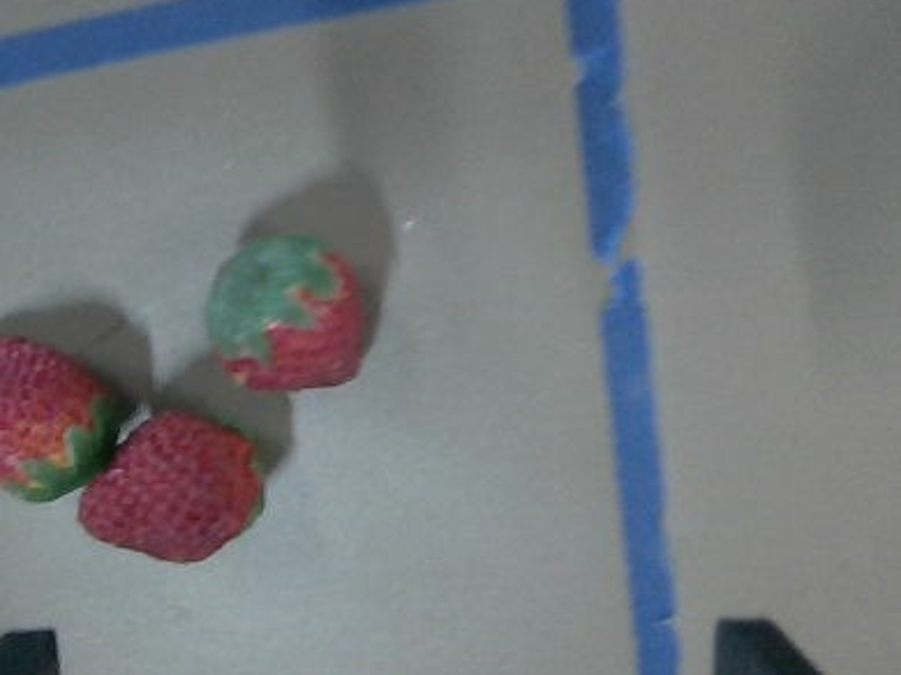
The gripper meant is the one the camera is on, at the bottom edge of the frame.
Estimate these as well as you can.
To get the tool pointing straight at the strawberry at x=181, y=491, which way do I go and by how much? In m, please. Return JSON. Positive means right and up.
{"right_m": -0.037, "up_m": 0.006}

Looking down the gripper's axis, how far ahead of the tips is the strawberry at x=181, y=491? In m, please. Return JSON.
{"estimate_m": 0.057}

